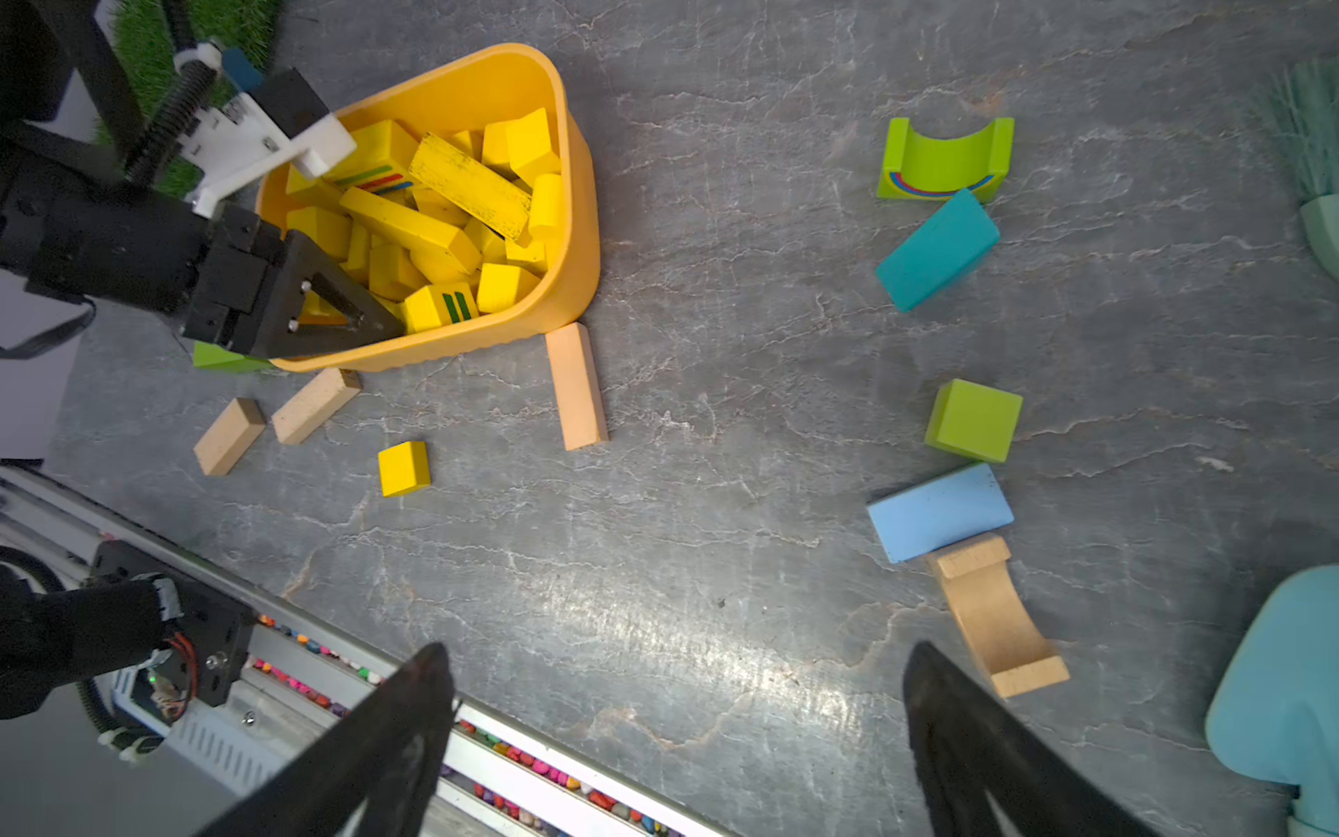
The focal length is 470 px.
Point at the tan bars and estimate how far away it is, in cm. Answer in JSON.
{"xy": [576, 384], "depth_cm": 29.8}
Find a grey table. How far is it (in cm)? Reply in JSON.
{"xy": [653, 579], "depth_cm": 28.5}
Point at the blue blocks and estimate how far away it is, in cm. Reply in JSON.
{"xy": [940, 511], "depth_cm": 23.4}
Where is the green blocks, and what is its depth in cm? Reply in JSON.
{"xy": [975, 420], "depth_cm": 22.2}
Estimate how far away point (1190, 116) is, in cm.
23.8
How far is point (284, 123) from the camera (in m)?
0.249
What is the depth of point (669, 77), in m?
0.322
